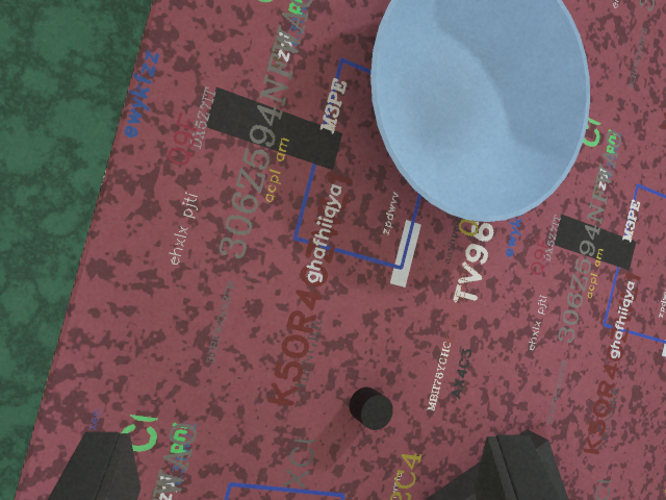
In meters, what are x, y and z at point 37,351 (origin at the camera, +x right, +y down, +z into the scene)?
(-0.450, 0.155, 0.903)

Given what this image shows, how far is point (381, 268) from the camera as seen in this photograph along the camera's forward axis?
0.34 m

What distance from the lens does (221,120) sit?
0.30 meters

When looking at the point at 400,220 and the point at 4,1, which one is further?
the point at 4,1

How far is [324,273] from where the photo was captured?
33.0 centimetres

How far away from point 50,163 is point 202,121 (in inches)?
27.50

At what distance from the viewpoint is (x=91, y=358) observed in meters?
0.28

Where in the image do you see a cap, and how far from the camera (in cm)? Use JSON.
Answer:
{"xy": [370, 408], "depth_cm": 32.8}

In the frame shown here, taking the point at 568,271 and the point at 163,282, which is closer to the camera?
the point at 163,282

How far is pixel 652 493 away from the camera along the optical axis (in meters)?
0.44

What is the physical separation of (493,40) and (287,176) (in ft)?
0.51

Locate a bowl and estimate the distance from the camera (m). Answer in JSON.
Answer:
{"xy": [481, 101], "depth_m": 0.358}

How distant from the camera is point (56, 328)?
35.86 inches

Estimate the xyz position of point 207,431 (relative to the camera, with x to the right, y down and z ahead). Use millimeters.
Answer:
(-66, 95, 310)

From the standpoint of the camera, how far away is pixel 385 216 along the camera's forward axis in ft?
1.12

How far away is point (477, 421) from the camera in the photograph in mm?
377

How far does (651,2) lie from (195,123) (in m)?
0.33

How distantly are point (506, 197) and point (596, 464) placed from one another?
21.3 cm

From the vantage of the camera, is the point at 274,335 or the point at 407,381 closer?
the point at 274,335
